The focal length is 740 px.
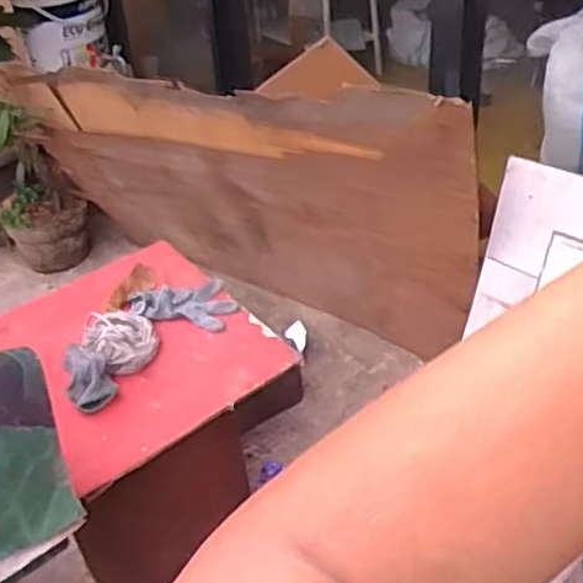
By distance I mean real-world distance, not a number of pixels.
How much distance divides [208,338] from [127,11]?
1.504 meters

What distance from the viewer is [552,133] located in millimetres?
1892

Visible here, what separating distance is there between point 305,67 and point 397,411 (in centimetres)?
127.3

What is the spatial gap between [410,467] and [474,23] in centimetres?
134.9

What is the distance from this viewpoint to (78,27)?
84.05 inches

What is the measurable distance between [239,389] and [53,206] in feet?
3.924

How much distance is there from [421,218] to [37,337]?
2.691 feet

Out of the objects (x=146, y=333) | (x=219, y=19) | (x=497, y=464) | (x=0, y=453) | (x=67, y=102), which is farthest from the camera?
(x=219, y=19)

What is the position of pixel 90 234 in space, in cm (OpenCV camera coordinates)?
(-59.3, -16.9, 216.3)

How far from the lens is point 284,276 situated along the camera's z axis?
2.102m

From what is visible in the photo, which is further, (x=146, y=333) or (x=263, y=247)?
(x=263, y=247)

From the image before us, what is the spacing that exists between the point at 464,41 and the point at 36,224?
1.265 metres

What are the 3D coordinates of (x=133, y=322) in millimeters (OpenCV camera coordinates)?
(-253, 50, 1182)

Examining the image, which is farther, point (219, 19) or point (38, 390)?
point (219, 19)

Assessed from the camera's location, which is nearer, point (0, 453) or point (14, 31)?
point (0, 453)

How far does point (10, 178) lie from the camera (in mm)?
2037

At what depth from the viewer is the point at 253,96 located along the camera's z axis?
152.8cm

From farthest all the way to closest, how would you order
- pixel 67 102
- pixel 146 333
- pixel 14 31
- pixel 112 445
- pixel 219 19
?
pixel 14 31
pixel 219 19
pixel 67 102
pixel 146 333
pixel 112 445

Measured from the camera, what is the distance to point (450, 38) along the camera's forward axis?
4.652 ft

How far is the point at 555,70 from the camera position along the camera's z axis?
183.8cm

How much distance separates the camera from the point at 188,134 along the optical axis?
169.5 centimetres

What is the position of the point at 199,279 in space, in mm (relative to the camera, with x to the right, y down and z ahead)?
(-160, -21, 1291)

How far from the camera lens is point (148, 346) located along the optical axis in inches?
46.07
